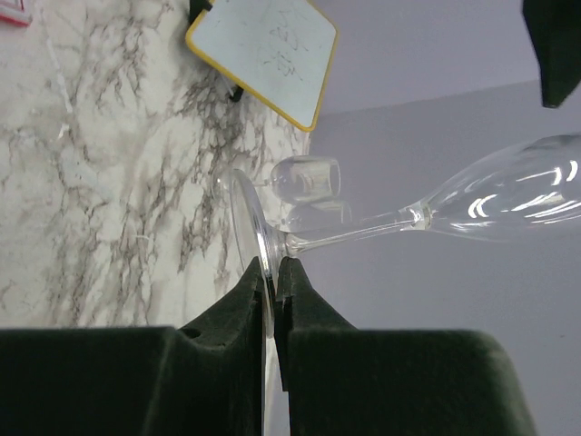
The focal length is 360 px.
**Question:** What is the distance between the point at x=268, y=50 and point x=28, y=184, measured point to point? Give it in centimetres. Digits only.
**Answer:** 37.6

**Question:** Point x=543, y=256 vs the point at x=268, y=50: how much deeper into the scene is the first? Give it in centimetres. Digits only.
**Answer:** 10.9

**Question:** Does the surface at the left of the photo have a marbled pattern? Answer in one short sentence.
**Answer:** Yes, it has a white and grey marbled pattern.

**Question:** How far is point x=257, y=44 to point x=543, y=256? Give it in centimetres. Digits only.
**Answer:** 61.3

**Question:** I'm trying to tell which is farther from the camera, point x=28, y=184 or point x=535, y=276.
**Answer:** point x=535, y=276

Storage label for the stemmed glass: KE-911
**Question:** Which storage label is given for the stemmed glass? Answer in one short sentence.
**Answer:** The storage label for the stemmed glass is KE-911.

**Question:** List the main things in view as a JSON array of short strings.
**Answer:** ["black gripper", "clear stemmed glass held by the gripper", "another clear glass lying on the surface", "pale board with a yellow edge", "marbled surface", "plain grey wall"]

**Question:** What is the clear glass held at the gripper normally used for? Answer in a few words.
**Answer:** Drinking beverages such as wine

